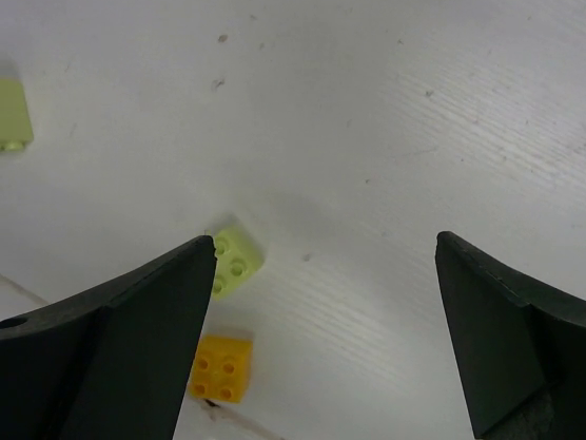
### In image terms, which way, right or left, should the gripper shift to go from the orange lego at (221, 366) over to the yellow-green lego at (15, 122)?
left

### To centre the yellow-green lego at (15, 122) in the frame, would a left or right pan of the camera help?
left

